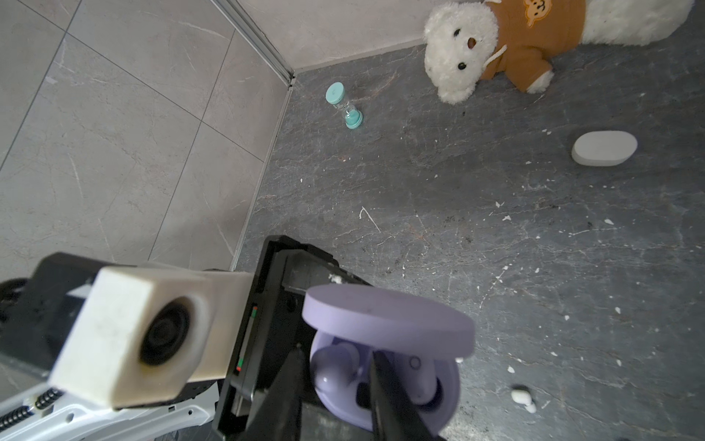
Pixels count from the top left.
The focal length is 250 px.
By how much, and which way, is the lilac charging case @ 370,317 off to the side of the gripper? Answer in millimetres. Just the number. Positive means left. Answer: -11
